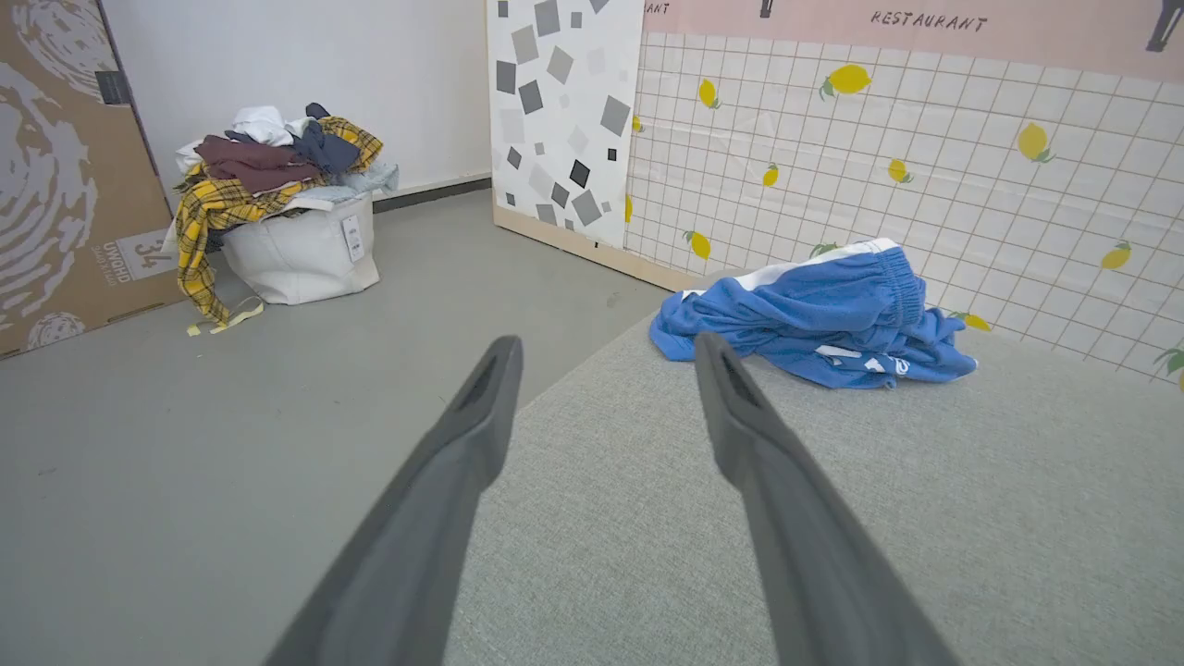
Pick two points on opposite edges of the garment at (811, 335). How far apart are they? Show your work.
Actual size ≈ 9.4 cm
Edge pixels: (804, 262), (816, 384)
Apparent size = √((816 − 804)² + (384 − 262)²) = 123 px
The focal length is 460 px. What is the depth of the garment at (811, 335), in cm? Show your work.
Depth = focal length × actual size ÷ apparent size = 460 × 9.4 ÷ 123 = 35.2 cm
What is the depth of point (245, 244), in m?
1.094
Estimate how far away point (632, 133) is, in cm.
116.6
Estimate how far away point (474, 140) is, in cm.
191.8
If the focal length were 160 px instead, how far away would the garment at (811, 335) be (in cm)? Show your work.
Depth = focal length × actual size ÷ apparent size = 160 × 9.4 ÷ 123 = 12.2 cm
